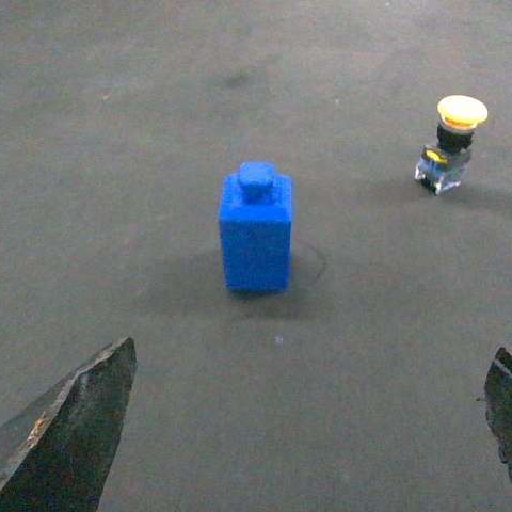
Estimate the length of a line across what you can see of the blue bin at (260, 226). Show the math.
Real size ≈ 4.5 cm
Opposite edges: (218, 225), (290, 228)
Apparent size = √((290 − 218)² + (228 − 225)²) = 72 px
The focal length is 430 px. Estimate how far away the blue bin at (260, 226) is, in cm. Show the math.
Distance = focal length × real size / apparent size = 430 × 4.5 / 72 = 26.9 cm
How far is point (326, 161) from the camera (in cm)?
44.1
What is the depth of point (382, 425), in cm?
25.4
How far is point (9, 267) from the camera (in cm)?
33.4
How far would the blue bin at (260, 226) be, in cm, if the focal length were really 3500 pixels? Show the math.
Distance = focal length × real size / apparent size = 3500 × 4.5 / 72 = 218.8 cm
